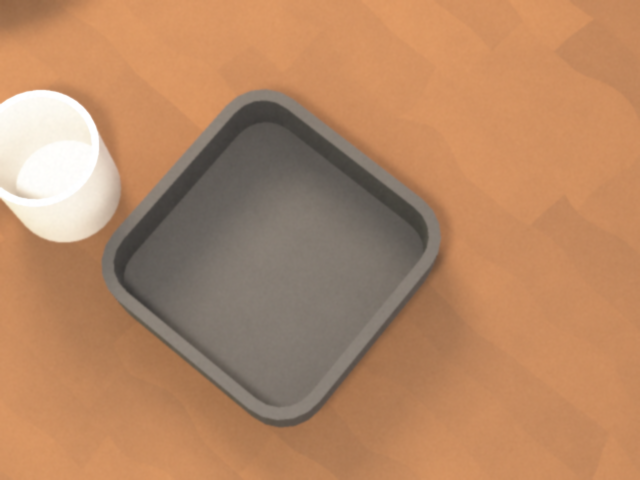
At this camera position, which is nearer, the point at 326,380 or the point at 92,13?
the point at 326,380

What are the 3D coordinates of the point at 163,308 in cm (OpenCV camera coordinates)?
(-9.6, 4.2, 78.2)

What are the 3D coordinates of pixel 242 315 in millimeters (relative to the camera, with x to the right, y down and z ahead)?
(-47, 46, 781)

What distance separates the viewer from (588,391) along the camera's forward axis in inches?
30.41

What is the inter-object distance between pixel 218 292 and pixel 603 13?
1.016ft

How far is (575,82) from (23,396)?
0.399m

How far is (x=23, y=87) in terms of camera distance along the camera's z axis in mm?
821

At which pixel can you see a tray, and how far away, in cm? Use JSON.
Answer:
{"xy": [272, 256], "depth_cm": 79.0}

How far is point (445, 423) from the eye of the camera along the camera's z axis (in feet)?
2.519

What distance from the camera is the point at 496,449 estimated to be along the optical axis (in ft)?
2.507

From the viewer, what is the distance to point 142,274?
788 millimetres

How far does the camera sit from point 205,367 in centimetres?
73.3

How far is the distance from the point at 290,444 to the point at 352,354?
2.90 inches

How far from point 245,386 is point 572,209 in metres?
0.232

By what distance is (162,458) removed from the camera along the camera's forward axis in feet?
2.504

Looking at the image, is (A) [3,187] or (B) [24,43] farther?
(B) [24,43]

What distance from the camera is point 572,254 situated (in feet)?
2.603
